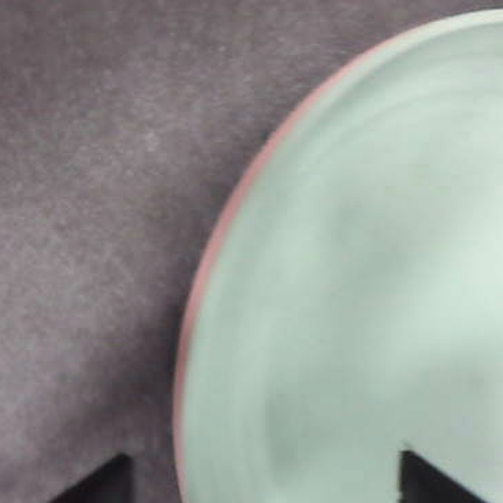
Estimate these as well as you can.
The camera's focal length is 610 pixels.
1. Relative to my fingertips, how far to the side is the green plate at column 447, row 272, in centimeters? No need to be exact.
Right 6 cm.
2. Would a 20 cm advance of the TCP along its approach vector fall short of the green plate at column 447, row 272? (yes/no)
No.
